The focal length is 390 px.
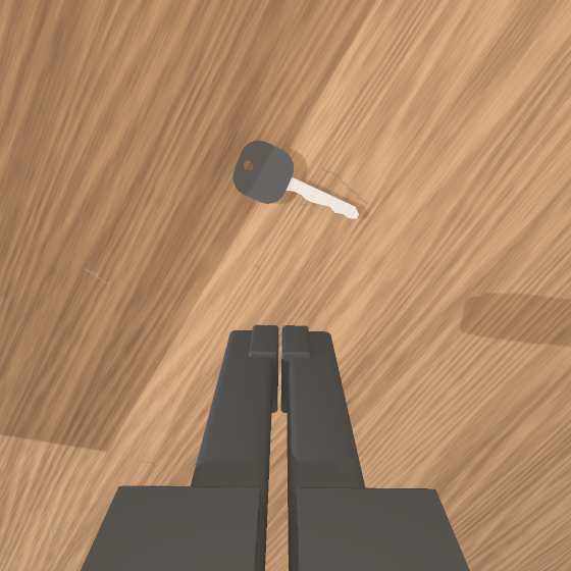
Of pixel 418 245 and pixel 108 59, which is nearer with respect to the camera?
pixel 108 59

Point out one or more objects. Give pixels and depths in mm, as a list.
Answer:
- key (278, 178): 153 mm

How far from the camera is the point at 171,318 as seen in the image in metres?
0.179

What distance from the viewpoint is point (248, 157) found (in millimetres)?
150

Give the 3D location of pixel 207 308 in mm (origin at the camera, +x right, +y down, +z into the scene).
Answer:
(-36, 10, 177)

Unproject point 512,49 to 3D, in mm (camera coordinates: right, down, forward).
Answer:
(82, -85, 141)

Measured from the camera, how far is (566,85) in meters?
0.146

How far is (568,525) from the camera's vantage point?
0.242 m

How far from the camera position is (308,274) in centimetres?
17.2

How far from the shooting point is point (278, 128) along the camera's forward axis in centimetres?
14.9

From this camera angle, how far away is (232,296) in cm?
17.5

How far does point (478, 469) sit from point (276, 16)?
24.3 cm

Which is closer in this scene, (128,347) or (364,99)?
(364,99)

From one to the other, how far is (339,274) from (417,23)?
97 mm

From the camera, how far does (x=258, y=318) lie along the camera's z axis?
180mm

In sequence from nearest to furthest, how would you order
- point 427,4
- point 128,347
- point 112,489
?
point 427,4 → point 128,347 → point 112,489

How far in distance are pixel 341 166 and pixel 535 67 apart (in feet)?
0.256

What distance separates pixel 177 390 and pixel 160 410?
0.016 meters
